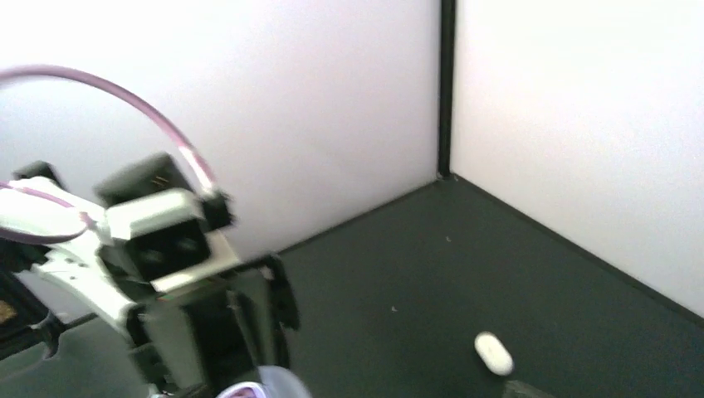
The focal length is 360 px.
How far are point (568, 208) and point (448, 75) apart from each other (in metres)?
0.42

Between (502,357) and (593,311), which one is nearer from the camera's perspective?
(502,357)

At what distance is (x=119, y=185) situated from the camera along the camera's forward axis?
9.91 inches

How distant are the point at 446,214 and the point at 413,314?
310 millimetres

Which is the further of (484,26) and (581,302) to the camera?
(484,26)

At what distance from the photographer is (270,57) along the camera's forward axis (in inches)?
27.57

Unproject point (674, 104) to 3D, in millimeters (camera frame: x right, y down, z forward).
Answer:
(486, -142, 529)

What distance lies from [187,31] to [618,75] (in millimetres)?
723

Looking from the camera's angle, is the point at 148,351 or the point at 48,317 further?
the point at 48,317

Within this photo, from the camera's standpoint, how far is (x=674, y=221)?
589 millimetres

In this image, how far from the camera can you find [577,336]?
591mm

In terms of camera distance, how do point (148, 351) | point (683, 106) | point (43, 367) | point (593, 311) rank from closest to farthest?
point (148, 351), point (683, 106), point (593, 311), point (43, 367)

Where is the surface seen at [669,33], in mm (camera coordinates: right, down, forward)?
(455, -236, 504)

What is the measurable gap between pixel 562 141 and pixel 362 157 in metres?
0.45

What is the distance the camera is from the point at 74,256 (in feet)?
1.49

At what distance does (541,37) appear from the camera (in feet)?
2.19

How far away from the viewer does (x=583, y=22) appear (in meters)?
0.59

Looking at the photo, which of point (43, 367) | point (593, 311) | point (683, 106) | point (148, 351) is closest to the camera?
point (148, 351)

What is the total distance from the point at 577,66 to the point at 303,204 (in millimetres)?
636

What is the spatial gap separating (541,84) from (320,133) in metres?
0.47

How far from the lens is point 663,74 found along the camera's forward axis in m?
0.53

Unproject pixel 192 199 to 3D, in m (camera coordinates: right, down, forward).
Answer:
(-0.084, 0.000, 0.194)

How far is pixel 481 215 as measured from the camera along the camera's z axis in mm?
871
